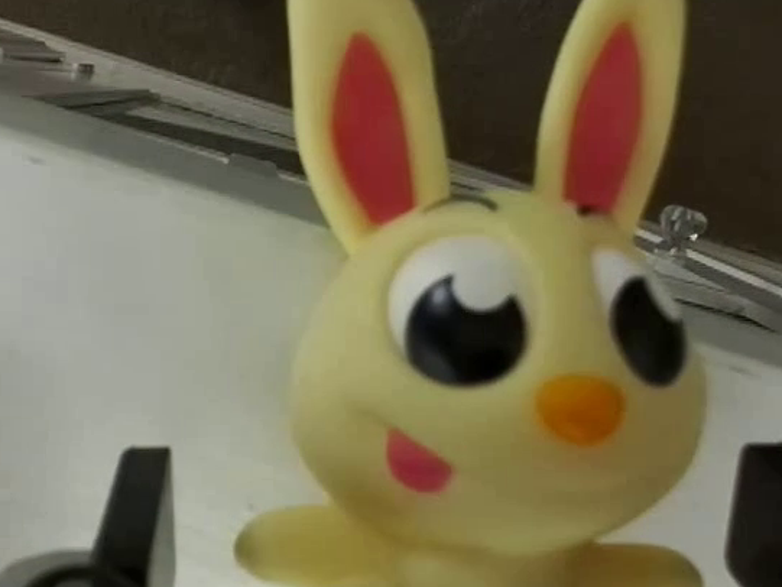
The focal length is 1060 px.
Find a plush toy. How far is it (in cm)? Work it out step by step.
Position in the image: (497, 425)
Edges: (309, 325), (688, 336)
Span in the image = √((688 − 309)² + (336 − 325)²) = 379 px
Real span ≈ 4.8 cm
Depth = focal length × real span / span in the image = 1060 × 4.8 / 379 = 13.4 cm
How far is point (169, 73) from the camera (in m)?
1.15
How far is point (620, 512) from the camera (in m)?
0.13
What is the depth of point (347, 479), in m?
0.14
